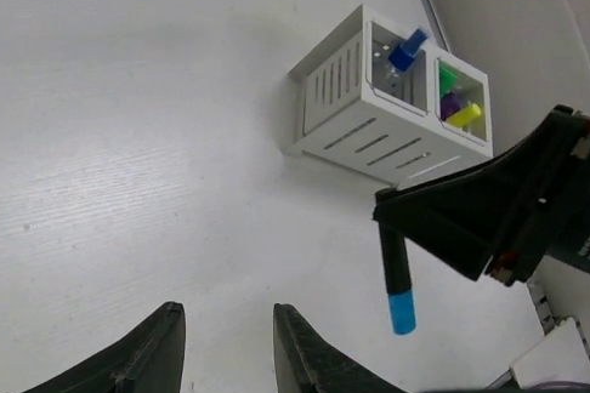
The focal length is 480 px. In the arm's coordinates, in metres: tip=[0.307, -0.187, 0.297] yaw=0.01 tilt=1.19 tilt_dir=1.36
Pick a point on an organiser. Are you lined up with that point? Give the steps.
Organiser: at (389, 96)
Spot straight below the gripper: (77, 355)
Gap right in the image ≈ 0.240 m
Gap up in the image ≈ 0.236 m
Image right, in the arm's axes = (cos(yaw), sin(yaw)) = (cos(0.01), sin(0.01)) = (1.000, 0.010)
Image up, in the arm's axes = (-sin(yaw), cos(yaw)) = (-0.010, 1.000)
Move = gap right × image right + gap up × image up = 0.240 × (1.000, 0.010) + 0.236 × (-0.010, 1.000) = (0.238, 0.238) m
New position = tip + move = (0.307, -0.187) + (0.238, 0.238) = (0.545, 0.051) m
Distance to move = √(0.238² + 0.238²) = 0.337 m
Lined up (within 0.02 m)? 0.337 ≥ 0.02, so no
